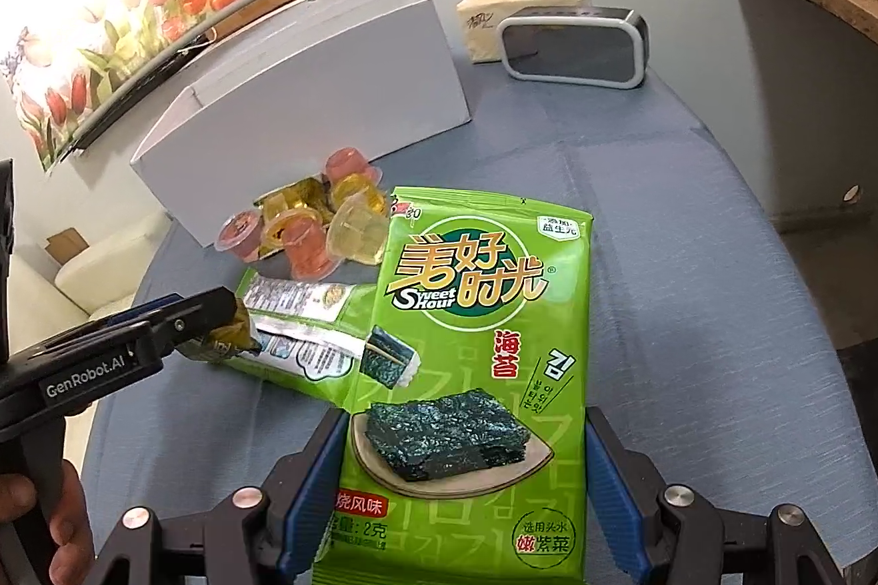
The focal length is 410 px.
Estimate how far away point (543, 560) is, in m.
0.089
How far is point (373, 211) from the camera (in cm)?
24.9
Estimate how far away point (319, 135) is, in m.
0.301
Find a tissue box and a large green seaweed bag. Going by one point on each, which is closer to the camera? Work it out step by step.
Tissue box: at (484, 9), depth ≈ 34.3 cm
Large green seaweed bag: at (461, 496), depth ≈ 9.8 cm
Depths: 9.8 < 34.3
Answer: large green seaweed bag
